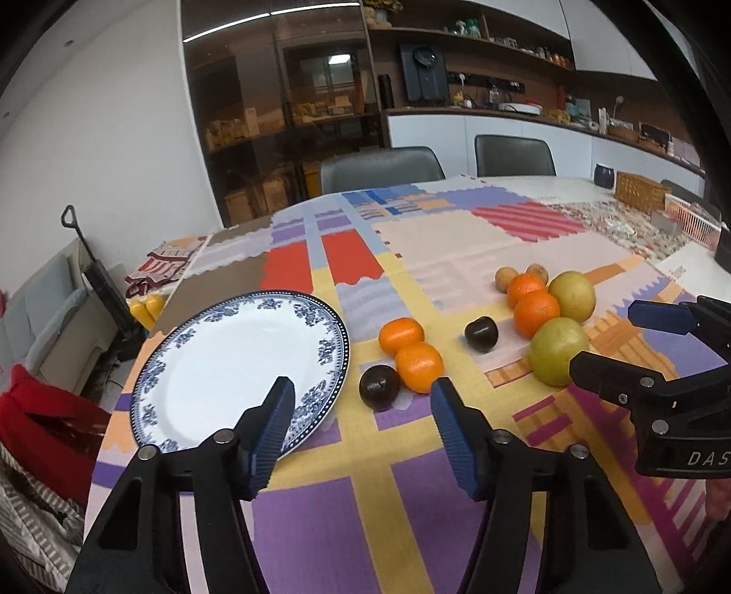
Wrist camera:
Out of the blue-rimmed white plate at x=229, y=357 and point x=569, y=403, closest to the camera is point x=569, y=403.
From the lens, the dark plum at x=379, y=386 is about 18 cm away.
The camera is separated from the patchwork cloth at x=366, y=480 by 14 cm.
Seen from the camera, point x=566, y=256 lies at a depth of 31 cm.
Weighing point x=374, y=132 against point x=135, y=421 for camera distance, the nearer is point x=135, y=421.
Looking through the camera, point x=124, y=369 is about 134 cm away.
